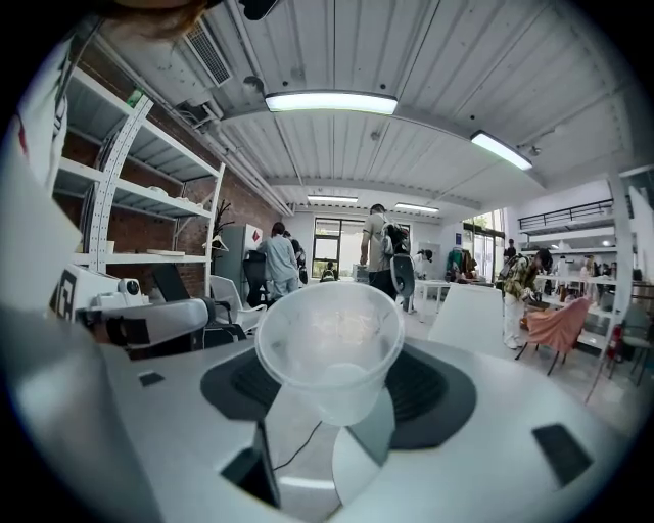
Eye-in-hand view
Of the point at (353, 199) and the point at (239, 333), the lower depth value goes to the point at (239, 333).
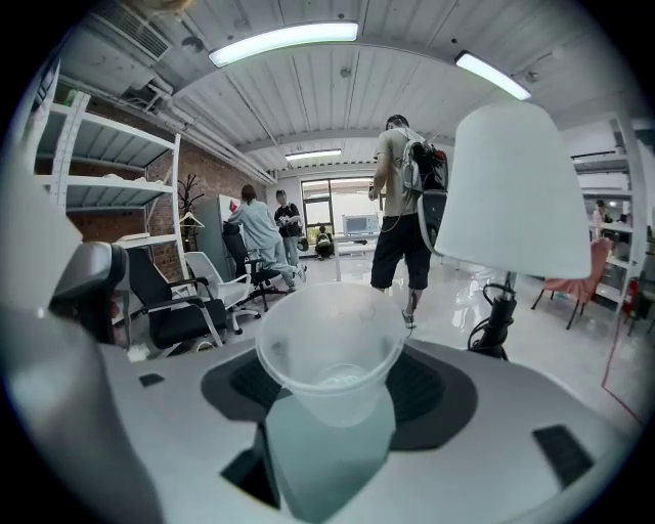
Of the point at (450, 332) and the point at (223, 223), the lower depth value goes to the point at (450, 332).
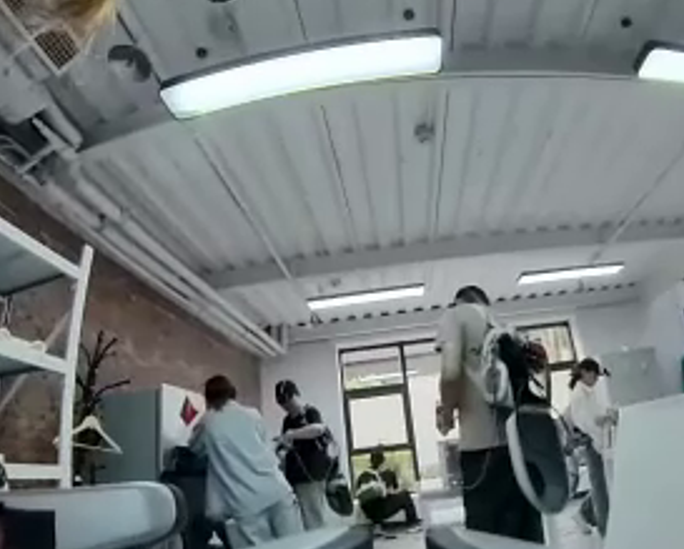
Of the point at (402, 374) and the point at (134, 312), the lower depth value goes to the point at (134, 312).
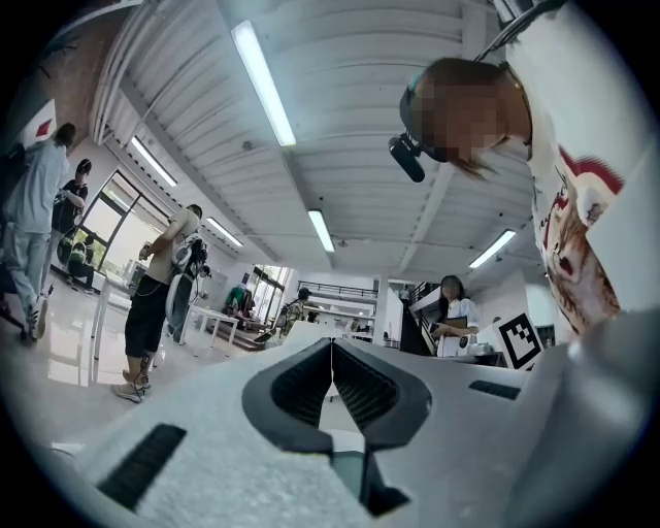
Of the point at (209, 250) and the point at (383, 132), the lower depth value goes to the point at (383, 132).
